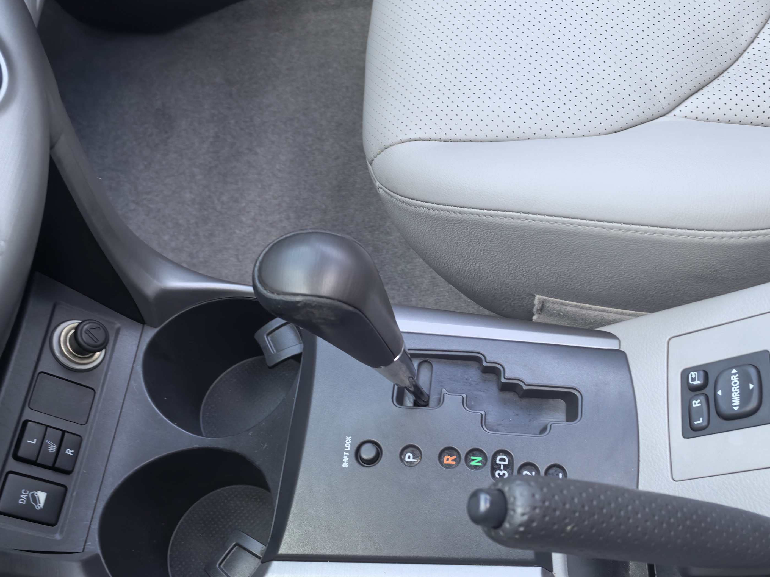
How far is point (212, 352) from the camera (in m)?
0.512
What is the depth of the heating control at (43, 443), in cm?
47.6
